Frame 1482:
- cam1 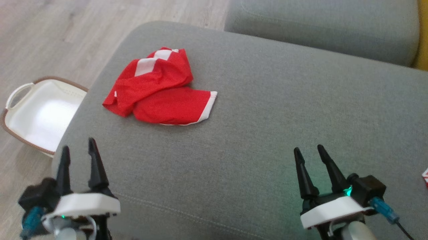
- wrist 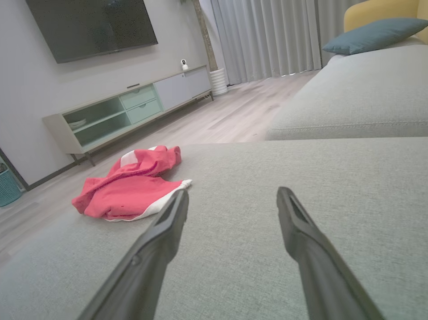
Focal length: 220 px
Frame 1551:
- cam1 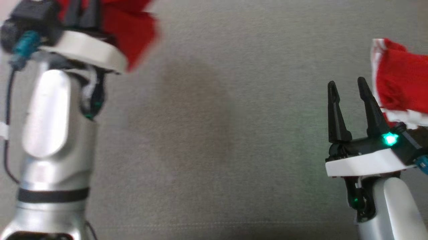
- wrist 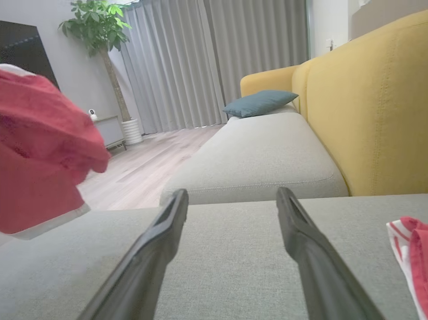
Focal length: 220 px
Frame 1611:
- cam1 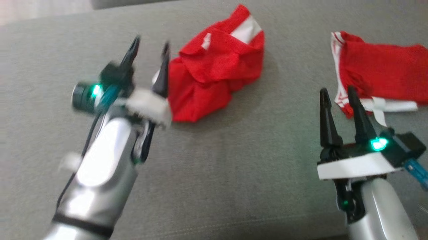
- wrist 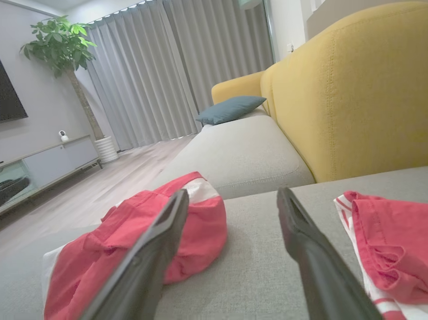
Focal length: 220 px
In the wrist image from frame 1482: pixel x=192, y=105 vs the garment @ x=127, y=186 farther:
Pixel x=192, y=105
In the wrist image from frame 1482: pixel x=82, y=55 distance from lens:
2.18 metres
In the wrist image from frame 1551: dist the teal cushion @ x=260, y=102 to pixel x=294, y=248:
1.69 metres
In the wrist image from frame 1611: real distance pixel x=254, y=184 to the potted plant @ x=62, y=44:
3.50 metres
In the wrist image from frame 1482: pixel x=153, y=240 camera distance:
0.08 metres
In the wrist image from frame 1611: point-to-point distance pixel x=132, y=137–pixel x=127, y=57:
1.32 metres
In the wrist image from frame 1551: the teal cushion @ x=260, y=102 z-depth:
1.67 metres
